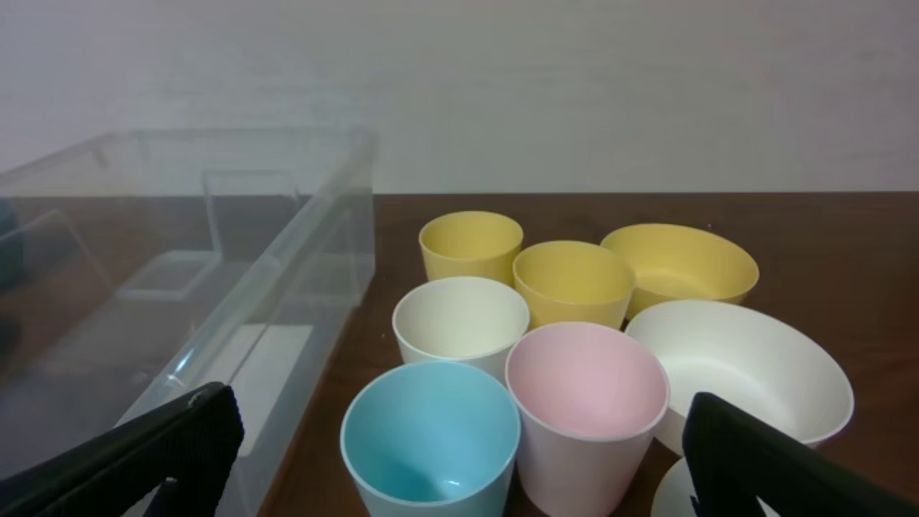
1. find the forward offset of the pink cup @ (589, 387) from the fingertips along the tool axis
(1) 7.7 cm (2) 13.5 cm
2
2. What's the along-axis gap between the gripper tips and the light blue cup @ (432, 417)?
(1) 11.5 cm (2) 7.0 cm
1
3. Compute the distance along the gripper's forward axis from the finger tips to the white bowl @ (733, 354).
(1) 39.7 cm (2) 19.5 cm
2
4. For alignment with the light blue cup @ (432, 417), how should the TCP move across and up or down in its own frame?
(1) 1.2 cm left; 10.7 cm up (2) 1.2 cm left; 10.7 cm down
2
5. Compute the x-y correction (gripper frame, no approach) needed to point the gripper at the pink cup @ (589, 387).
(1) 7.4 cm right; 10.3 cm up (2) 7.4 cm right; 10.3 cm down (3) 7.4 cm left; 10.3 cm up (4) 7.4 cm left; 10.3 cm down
2
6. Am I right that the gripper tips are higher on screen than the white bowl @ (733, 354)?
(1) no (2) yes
1
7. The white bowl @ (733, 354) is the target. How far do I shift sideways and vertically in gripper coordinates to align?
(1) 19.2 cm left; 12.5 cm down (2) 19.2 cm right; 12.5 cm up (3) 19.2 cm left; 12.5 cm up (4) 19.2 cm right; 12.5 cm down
4
